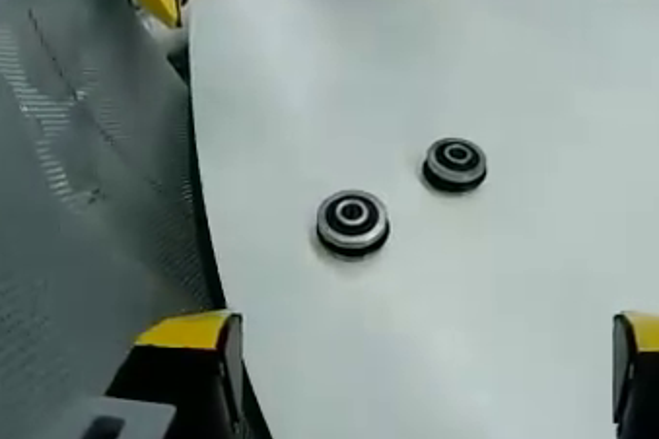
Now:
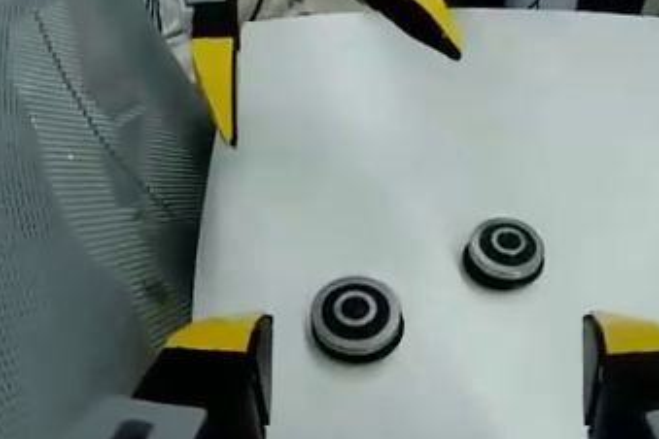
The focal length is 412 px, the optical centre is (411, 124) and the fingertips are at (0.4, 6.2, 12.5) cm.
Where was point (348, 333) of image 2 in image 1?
[348, 231]
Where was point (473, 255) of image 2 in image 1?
[431, 166]
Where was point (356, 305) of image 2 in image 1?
[352, 210]
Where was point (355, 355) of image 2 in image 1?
[355, 248]
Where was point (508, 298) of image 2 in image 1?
[463, 198]
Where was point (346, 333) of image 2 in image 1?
[347, 231]
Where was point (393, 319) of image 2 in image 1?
[381, 218]
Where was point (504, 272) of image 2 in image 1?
[457, 177]
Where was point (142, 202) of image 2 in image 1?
[132, 172]
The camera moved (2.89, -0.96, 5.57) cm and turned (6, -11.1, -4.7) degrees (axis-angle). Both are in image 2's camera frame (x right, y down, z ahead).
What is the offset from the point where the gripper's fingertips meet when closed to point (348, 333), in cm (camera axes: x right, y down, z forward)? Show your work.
Same point in image 1: (348, 231)
Lens distortion: significant, but it mostly cancels in the depth
With the camera's turn undone = (348, 231) rotated by (-6, 11.1, 4.7) degrees = (417, 274)
Disparity in x = 417 - 348 = 69 px
Pixels from centre = 417 - 411 = 6 px
Depth = (focal length * move right - pixels from centre * move ahead) / disparity = (412 * 2.89 - 6 * 5.57) / 69 = (1190.68 - 33.42) / 69 = 1157.26 / 69 = 16.8 cm
Right of the camera: about -2.8 cm
Down from the camera: about 9.5 cm
From the fingertips = (right, down, depth) - fingertips = (-2.8, 9.5, 16.8) - (0.4, 6.2, 12.5) = (-3.2, 3.3, 4.3) cm
Would the fingertips close on that exact spot? no
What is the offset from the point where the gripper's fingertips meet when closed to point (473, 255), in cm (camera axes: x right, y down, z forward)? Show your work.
Same point in image 1: (431, 166)
Lens distortion: too large to triangulate
Depth: about 20.6 cm
Right of the camera: about 3.2 cm
Down from the camera: about 6.8 cm
From the fingertips = (right, down, depth) - fingertips = (3.2, 6.8, 20.6) - (0.4, 6.2, 12.5) = (2.8, 0.6, 8.1) cm
Would the fingertips close on that exact spot? no
